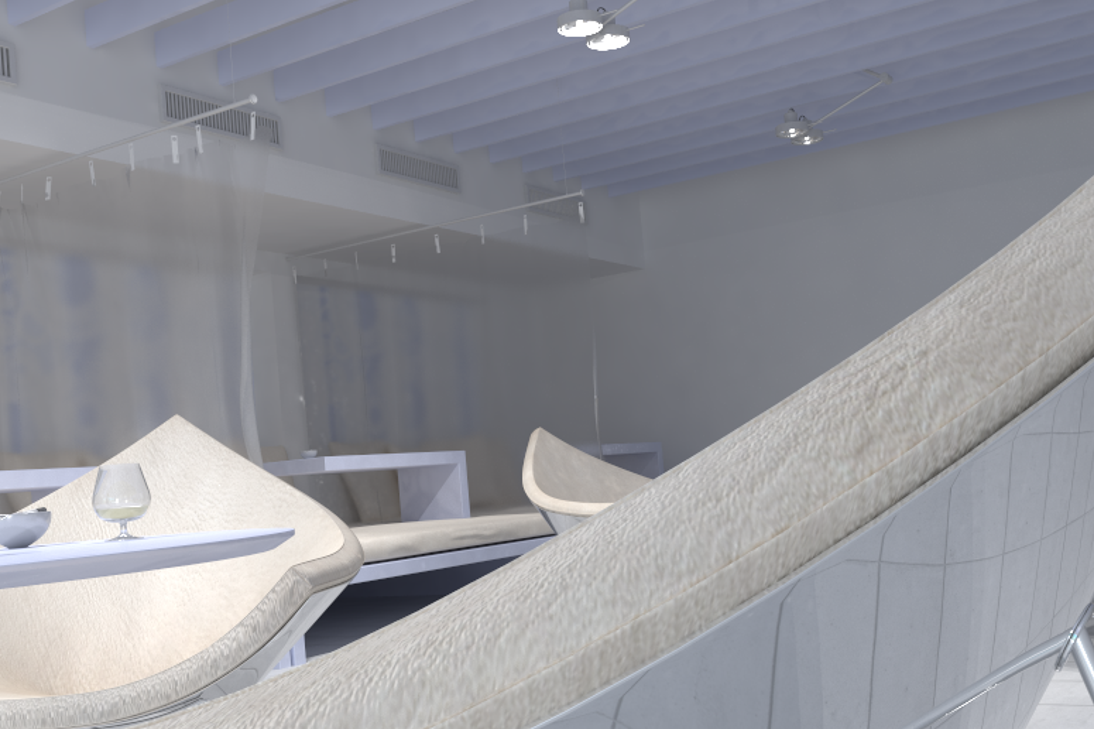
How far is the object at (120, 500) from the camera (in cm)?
152.0
